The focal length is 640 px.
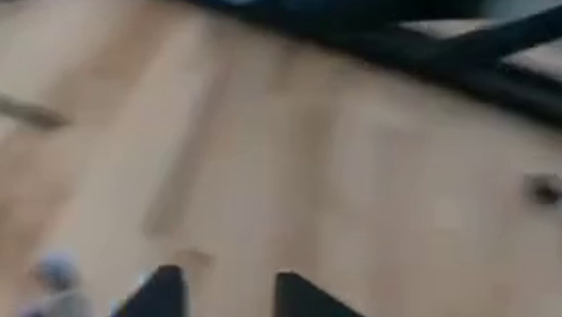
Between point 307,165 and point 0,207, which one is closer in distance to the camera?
point 0,207

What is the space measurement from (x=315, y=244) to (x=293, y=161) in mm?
75

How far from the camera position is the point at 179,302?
88mm

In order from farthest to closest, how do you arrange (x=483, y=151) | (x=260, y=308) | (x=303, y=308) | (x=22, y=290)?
(x=483, y=151), (x=260, y=308), (x=22, y=290), (x=303, y=308)

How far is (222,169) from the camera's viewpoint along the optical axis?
0.41m

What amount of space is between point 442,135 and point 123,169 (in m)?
0.26

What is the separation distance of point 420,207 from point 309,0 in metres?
0.22

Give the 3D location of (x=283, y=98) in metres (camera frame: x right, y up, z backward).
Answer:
(0.000, 0.046, -0.500)

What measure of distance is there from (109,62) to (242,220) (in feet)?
0.56

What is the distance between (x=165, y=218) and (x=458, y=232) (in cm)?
19.8

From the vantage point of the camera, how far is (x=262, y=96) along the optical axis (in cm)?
49.3

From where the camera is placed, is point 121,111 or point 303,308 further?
point 121,111

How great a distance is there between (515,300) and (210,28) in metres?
0.31

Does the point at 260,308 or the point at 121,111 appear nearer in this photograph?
the point at 260,308

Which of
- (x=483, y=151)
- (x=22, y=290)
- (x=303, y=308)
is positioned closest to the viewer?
(x=303, y=308)

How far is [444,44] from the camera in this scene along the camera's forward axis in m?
0.59

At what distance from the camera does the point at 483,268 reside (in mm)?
423

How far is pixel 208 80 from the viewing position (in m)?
0.48

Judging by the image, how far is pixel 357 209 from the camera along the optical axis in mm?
427

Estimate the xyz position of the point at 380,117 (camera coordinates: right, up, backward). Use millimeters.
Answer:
(75, 31, -521)

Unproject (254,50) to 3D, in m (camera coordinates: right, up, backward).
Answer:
(-0.024, 0.089, -0.539)

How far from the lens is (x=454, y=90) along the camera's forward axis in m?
0.59

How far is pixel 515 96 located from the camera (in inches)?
23.04
